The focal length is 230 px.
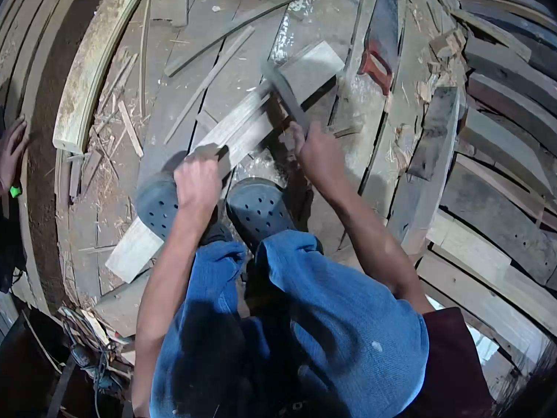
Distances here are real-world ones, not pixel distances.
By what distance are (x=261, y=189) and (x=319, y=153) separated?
163mm

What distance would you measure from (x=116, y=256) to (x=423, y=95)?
94.5 cm

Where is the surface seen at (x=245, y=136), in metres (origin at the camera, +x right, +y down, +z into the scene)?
(-0.063, -0.139, 0.418)

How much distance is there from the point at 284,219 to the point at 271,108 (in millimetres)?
229

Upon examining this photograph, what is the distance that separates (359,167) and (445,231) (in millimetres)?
397

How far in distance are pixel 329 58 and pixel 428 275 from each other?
0.72 metres

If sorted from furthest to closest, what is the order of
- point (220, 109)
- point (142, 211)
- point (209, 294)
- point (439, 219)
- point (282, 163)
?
point (439, 219), point (282, 163), point (220, 109), point (142, 211), point (209, 294)

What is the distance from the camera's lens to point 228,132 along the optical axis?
0.41 meters

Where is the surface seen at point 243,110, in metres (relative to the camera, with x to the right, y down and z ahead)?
(-0.064, -0.189, 0.403)

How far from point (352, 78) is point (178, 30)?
0.42 metres

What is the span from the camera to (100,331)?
1.720 feet

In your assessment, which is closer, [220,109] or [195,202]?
[195,202]

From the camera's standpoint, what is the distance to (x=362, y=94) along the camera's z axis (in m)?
0.48

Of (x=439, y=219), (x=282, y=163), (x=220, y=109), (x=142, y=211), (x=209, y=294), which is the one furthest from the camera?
(x=439, y=219)

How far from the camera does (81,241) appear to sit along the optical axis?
0.45 m

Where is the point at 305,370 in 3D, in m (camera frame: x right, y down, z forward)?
(0.029, 0.156, 0.178)

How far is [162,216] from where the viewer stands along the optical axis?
35.2 cm

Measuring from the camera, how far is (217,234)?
0.43 meters

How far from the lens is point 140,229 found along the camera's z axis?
43.6cm

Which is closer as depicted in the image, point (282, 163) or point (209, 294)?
point (209, 294)

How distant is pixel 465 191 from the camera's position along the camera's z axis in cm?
54.9

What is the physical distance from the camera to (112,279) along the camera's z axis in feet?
1.64
